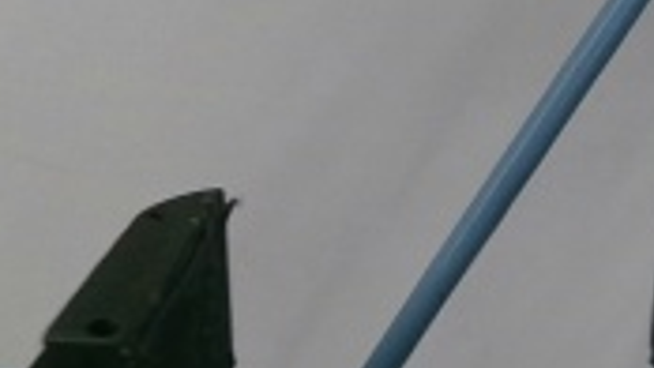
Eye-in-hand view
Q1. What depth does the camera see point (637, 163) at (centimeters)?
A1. about 22.5cm

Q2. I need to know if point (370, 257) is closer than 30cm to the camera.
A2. yes

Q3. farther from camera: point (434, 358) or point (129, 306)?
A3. point (434, 358)

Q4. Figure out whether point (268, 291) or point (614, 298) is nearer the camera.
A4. point (614, 298)

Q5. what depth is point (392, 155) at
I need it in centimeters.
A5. about 25.7cm

